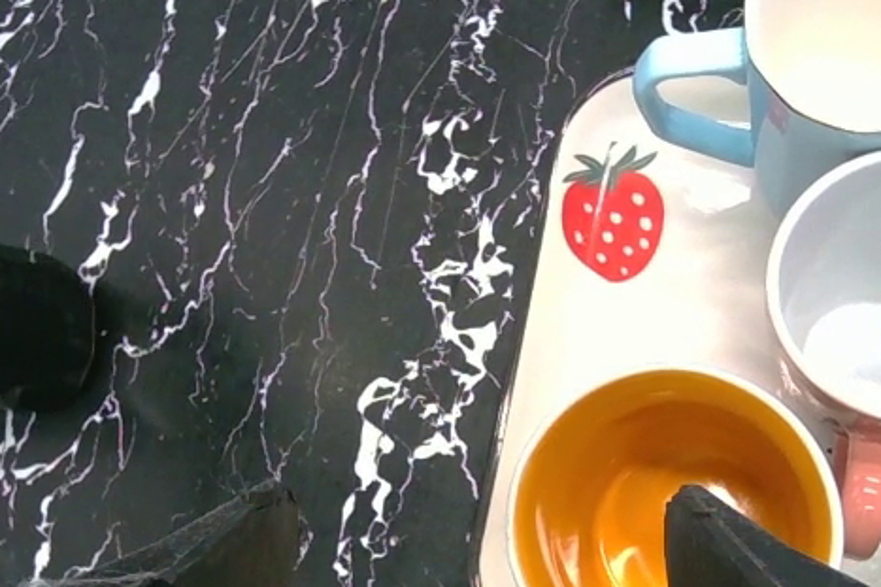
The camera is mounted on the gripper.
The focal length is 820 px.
- Moving the tray at (625, 316) horizontally to reach the mug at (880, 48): right or left?
= right
- Does the handle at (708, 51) lie to the left of the gripper?
= No
- If the gripper moves 0.09 meters forward, will its fingertips undershoot the handle?
= Yes
- Does moving the tray at (625, 316) to where the mug is mean moving it farther from the camera or closer to the camera?
= closer
- Image-space vertical direction needed to move the handle onto the tray at (625, 316): up or down?
= down
- The mug stays where it is. Does the tray at (625, 316) need to move up or down in the image to get there?
= up
